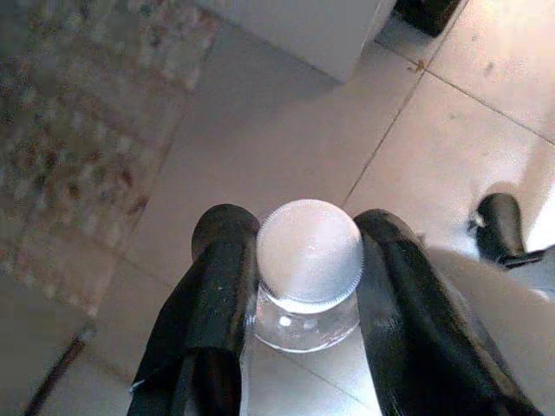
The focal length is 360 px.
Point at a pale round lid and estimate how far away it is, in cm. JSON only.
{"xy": [309, 242], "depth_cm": 8.8}
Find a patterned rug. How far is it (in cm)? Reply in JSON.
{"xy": [99, 74], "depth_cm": 69.7}
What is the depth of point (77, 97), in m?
0.707
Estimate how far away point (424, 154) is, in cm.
64.7
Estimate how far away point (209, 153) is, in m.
0.690
